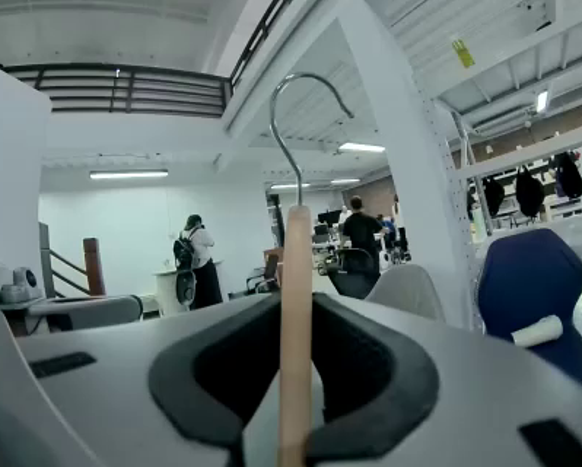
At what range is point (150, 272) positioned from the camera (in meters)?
3.412

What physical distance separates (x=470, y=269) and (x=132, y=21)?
5.995 metres

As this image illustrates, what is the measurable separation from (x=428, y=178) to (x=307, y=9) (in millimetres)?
1527

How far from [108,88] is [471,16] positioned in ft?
14.450

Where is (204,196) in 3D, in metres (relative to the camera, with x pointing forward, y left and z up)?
(4.006, 1.637, 0.665)

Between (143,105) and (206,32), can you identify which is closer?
(143,105)

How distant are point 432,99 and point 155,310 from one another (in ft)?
13.987

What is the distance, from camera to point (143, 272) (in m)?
3.348

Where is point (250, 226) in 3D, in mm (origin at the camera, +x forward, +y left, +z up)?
(4439, 824, 121)

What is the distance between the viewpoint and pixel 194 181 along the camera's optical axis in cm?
391.7

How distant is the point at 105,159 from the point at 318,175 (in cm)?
484.8

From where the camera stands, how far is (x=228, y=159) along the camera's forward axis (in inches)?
140.91

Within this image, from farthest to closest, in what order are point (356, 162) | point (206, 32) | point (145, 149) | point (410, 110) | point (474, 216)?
1. point (356, 162)
2. point (206, 32)
3. point (145, 149)
4. point (474, 216)
5. point (410, 110)

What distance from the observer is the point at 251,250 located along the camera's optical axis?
4.402 metres

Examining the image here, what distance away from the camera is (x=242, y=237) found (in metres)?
4.326

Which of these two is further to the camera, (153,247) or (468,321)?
(153,247)

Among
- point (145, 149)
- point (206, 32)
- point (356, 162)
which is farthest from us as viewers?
point (356, 162)

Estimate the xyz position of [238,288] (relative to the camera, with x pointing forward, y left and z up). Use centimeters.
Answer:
(417.3, 98.5, -104.5)

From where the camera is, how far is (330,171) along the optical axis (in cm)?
584.2

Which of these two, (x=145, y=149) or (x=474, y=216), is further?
(x=145, y=149)

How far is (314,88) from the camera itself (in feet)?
7.205

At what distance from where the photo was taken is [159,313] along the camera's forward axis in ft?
10.754

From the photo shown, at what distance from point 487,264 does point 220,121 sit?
132.28 inches
